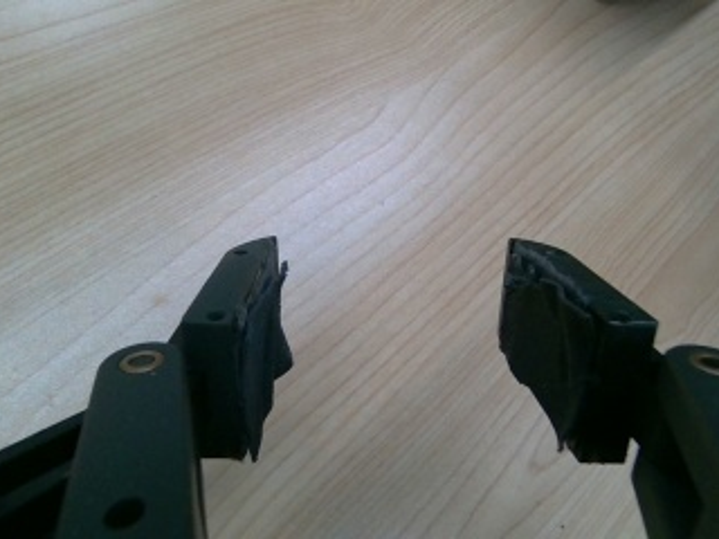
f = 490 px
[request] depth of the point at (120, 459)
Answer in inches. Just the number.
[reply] 2.1
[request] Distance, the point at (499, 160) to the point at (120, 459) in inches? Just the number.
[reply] 6.9
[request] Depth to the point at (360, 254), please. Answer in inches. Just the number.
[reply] 6.5
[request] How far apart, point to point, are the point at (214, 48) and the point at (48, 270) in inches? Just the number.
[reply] 3.8
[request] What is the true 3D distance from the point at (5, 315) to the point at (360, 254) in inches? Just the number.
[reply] 4.2
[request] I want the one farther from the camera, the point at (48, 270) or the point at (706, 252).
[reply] point at (706, 252)
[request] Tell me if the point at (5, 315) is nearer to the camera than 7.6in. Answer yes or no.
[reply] Yes.
